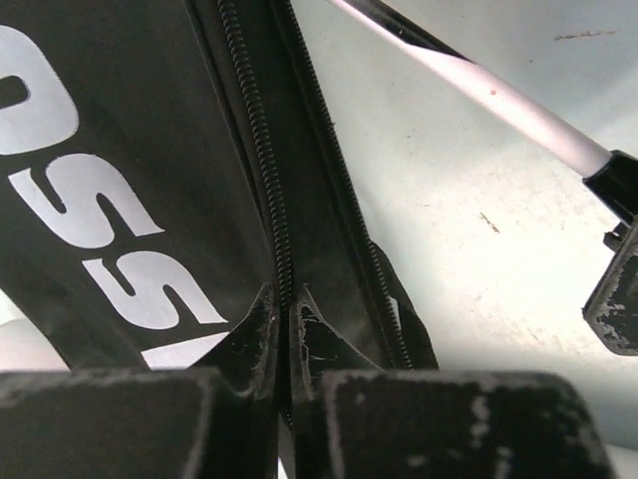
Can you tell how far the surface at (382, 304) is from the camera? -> Depth: 6.2 in.
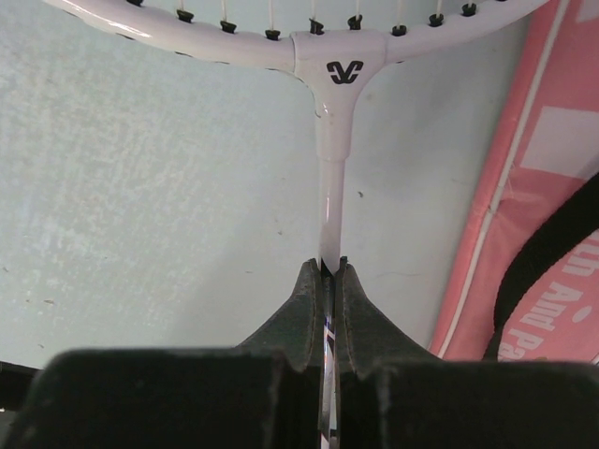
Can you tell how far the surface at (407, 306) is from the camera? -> Depth: 9.3 in.
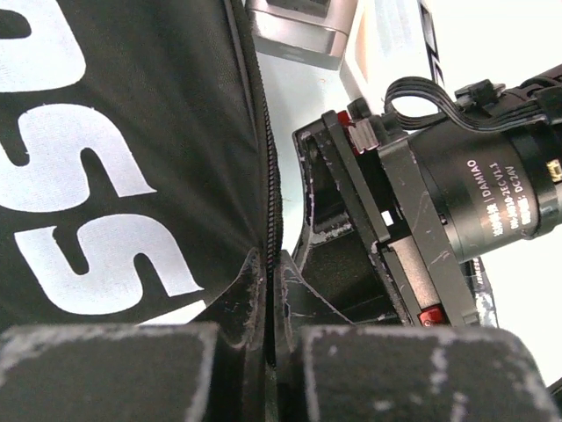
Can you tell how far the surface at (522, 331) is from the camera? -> Depth: 13.1 in.
